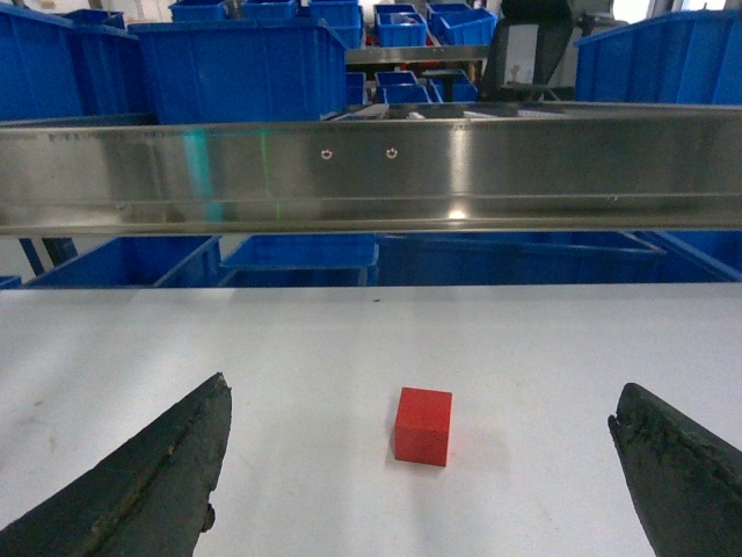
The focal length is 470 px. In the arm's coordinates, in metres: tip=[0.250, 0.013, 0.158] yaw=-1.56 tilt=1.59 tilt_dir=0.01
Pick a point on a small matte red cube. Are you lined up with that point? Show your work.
Small matte red cube: at (422, 426)
Where the gripper would land if lowered vertically: below the picture
Offset right in the picture ≈ 0.015 m
Offset up in the picture ≈ 0.144 m
Picture right, in the arm's axes = (cos(yaw), sin(yaw)) = (cos(-1.56), sin(-1.56)) = (0.011, -1.000)
Picture up, in the arm's axes = (-sin(yaw), cos(yaw)) = (1.000, 0.011)
Move = offset right × picture right + offset up × picture up = 0.015 × (0.011, -1.000) + 0.144 × (1.000, 0.011) = (0.144, -0.013) m
New position = tip + move = (0.250, 0.013) + (0.144, -0.013) = (0.394, 0.000) m
Length of the move = √(0.144² + (-0.013)²) = 0.145 m
Lined up (within 0.02 m)? 0.145 ≥ 0.02, so no
